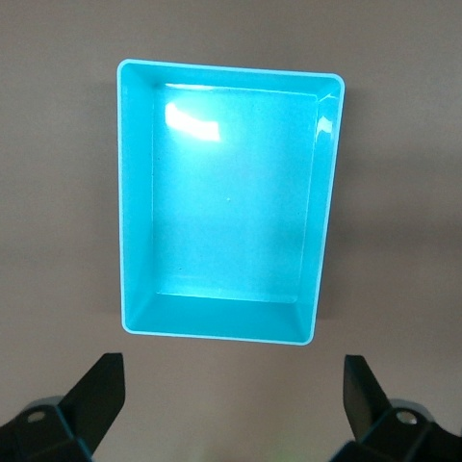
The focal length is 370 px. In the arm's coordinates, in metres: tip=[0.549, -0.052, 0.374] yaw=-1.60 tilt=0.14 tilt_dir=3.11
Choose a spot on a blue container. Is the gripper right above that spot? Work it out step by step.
Blue container: at (229, 148)
Spot straight below the gripper: (249, 219)
Error right in the picture ~ -0.026 m
Error up in the picture ~ 0.099 m
Picture right, in the arm's axes = (cos(yaw), sin(yaw)) = (cos(-1.60), sin(-1.60)) = (-0.029, -1.000)
Picture up, in the arm's axes = (-sin(yaw), cos(yaw)) = (1.000, -0.029)
Move = error right * picture right + error up * picture up = -0.026 * (-0.029, -1.000) + 0.099 * (1.000, -0.029) = (0.100, 0.023) m
Goal = tip + move = (0.549, -0.052) + (0.100, 0.023) = (0.649, -0.029) m
Length of the move = sqrt(0.100**2 + 0.023**2) = 0.103 m
Lined up (within 0.02 m)? 0.103 >= 0.02, so no
